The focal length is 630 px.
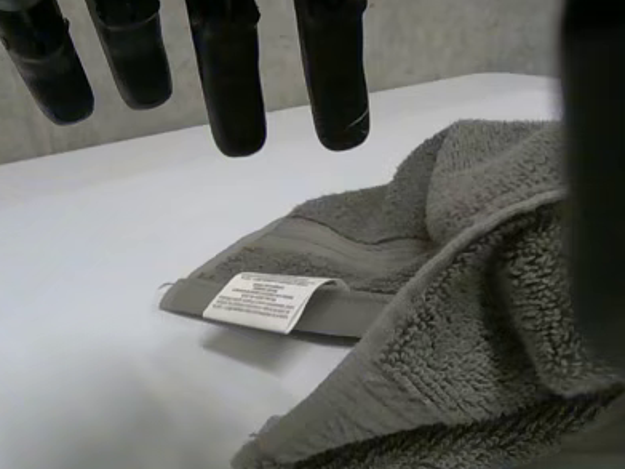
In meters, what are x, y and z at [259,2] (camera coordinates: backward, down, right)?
(-0.752, -0.268, -0.061)

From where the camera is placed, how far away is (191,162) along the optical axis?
638 mm

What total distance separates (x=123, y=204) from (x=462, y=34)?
61.3 centimetres

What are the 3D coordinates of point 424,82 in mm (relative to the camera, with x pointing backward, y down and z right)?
(-925, -219, 163)

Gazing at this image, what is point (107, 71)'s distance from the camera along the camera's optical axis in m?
0.676

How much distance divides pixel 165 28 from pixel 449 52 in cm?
43.3

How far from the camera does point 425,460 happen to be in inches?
7.81

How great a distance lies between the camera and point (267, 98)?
0.789 metres

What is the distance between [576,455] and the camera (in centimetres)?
22.4

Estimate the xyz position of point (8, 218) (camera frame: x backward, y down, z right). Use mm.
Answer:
(-515, -12, -245)

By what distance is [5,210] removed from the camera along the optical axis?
20.83 inches

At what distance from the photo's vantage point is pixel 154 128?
28.40 inches

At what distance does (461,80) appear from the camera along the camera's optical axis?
0.941 metres

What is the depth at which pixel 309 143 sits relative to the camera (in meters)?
0.689
